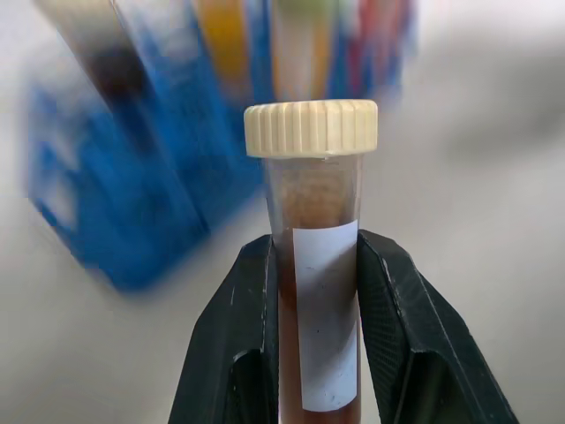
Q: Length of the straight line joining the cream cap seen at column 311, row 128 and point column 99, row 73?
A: roughly 142 millimetres
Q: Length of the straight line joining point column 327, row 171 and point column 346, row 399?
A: roughly 62 millimetres
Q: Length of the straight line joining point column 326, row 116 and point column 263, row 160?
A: roughly 18 millimetres
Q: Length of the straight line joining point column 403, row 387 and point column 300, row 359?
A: roughly 35 millimetres
